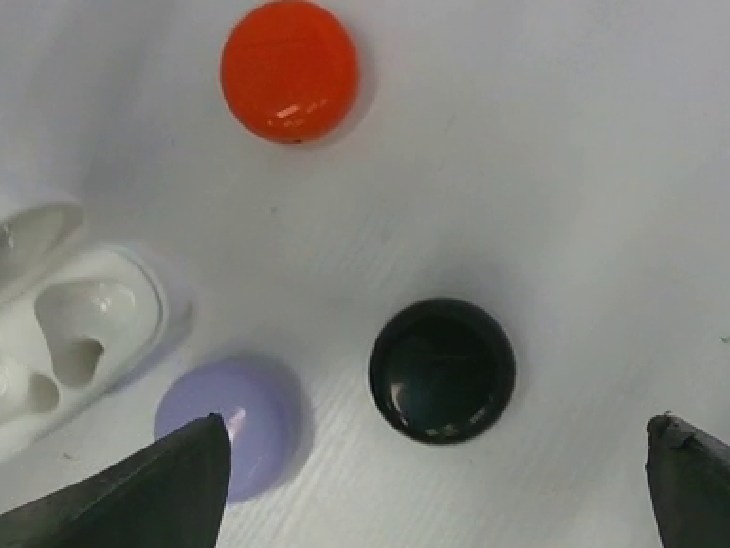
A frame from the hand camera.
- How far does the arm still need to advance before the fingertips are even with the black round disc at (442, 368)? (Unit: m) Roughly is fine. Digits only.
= 0.06
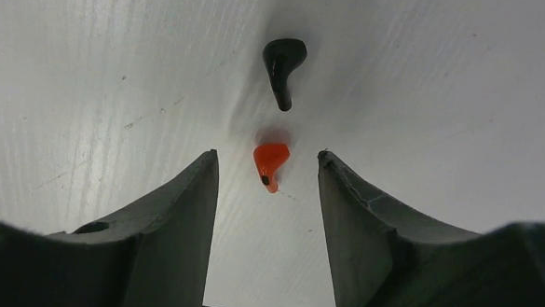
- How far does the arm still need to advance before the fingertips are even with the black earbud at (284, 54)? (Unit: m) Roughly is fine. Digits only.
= 0.02
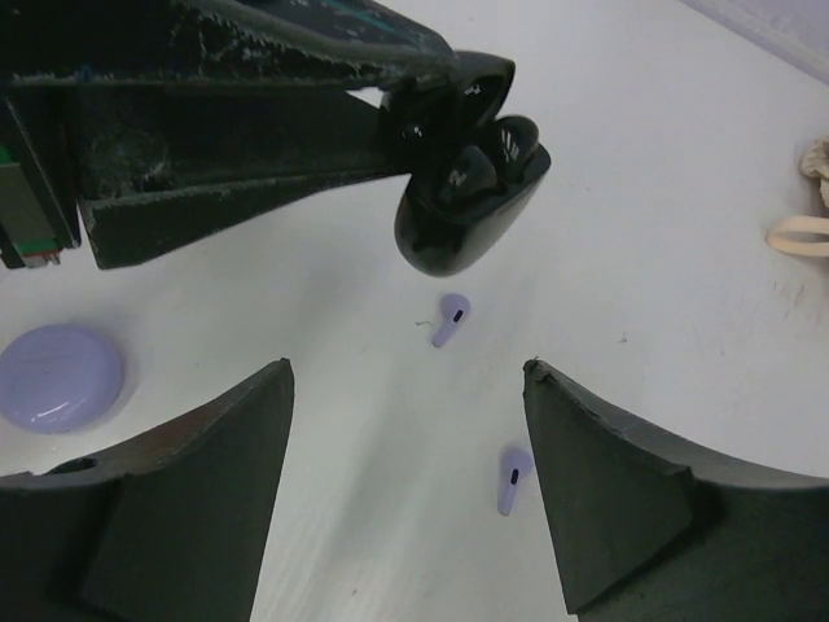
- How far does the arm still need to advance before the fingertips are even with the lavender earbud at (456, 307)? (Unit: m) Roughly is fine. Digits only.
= 0.10
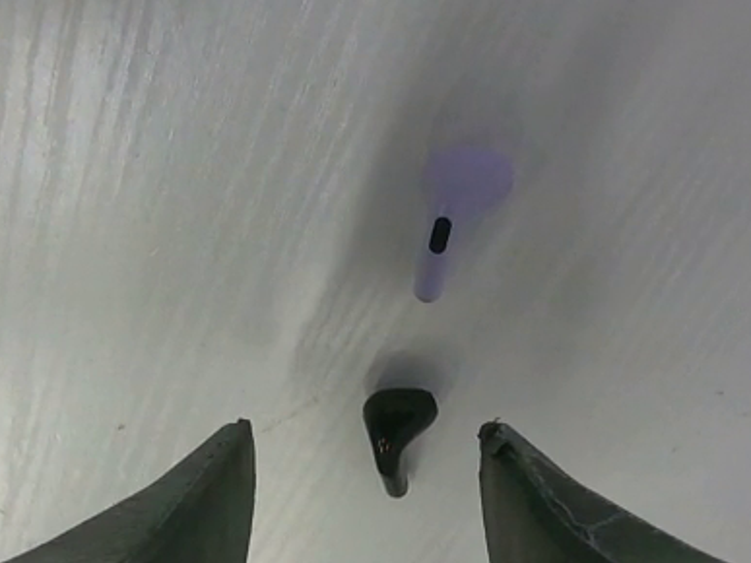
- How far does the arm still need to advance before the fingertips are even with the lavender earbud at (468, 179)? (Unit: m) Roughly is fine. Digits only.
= 0.03
